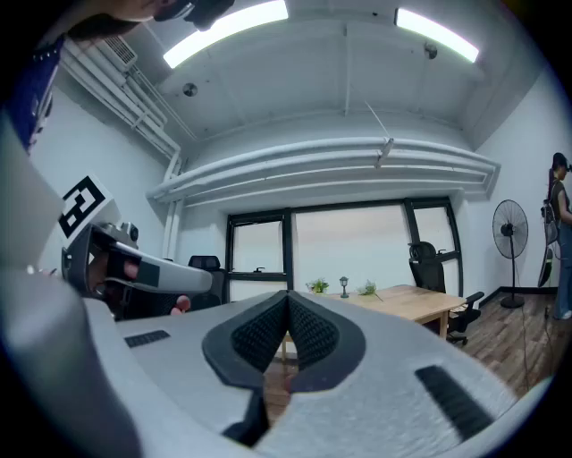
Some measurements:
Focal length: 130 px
| more distant of the point at (231,237) / the point at (335,277) | the point at (231,237) |
| the point at (279,263) camera range | 1.7 meters |
| more distant of the point at (225,106) / the point at (332,167) | the point at (225,106) |
| depth at the point at (260,269) | 1.7 meters |
| measured depth of the point at (240,183) | 1.6 meters |
